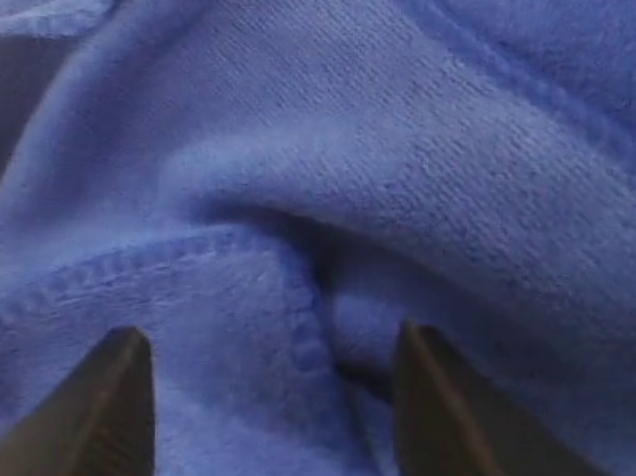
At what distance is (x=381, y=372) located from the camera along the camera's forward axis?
5.47 inches

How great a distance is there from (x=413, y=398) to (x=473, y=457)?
23mm

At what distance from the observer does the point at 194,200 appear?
0.491 feet

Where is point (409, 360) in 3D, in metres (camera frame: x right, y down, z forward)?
(0.012, 0.016, 0.110)

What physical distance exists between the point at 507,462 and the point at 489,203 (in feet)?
0.158

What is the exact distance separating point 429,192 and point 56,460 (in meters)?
0.070

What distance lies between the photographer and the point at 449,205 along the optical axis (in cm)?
12.4

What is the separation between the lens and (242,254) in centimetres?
14.4

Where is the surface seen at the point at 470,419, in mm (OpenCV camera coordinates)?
(17, 20, 91)

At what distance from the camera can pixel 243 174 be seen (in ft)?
0.467

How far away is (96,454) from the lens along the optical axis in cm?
8.7

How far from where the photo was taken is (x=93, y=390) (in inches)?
3.69

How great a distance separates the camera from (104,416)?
0.296 feet

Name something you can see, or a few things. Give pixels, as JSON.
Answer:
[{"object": "blue towel", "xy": [438, 66]}]
